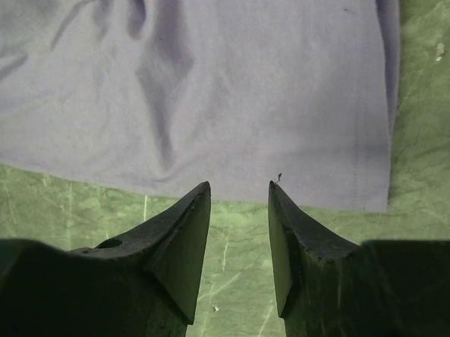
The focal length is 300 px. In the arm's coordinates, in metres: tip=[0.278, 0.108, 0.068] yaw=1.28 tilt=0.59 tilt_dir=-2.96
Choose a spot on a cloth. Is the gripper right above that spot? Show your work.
Cloth: at (149, 83)
Going straight down, the gripper lands at: (267, 151)
Error right in the image ~ -0.081 m
Error up in the image ~ 0.045 m
Image right, in the arm's axes = (cos(yaw), sin(yaw)) = (cos(1.28), sin(1.28)) = (0.287, 0.958)
Image up, in the arm's axes = (-sin(yaw), cos(yaw)) = (-0.958, 0.287)
Move = error right * image right + error up * image up = -0.081 * (0.287, 0.958) + 0.045 * (-0.958, 0.287) = (-0.066, -0.065) m
New position = tip + move = (0.278, 0.108) + (-0.066, -0.065) = (0.212, 0.043) m
Length of the move = sqrt((-0.066)**2 + (-0.065)**2) = 0.093 m
Lined up (within 0.02 m)? 0.093 >= 0.02, so no
